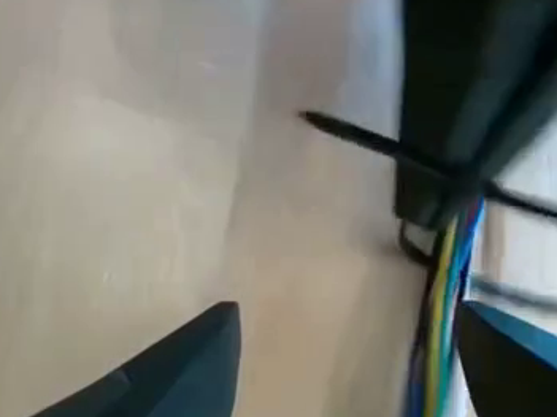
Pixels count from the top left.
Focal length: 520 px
How far from the camera would you say the point at (424, 15) is? No need to be exact.
Answer: around 13 centimetres
camera to the point at (286, 248) distance pls
No need to be exact.
Answer: around 15 centimetres
What's the z-distance of the point at (372, 233) from the camera? No need to be exact.
Answer: around 16 centimetres
How far back from the lens is the point at (476, 329)? No need to be exact.
Answer: around 9 centimetres
Camera distance of the point at (234, 319)? No need to be exact.
Answer: around 9 centimetres
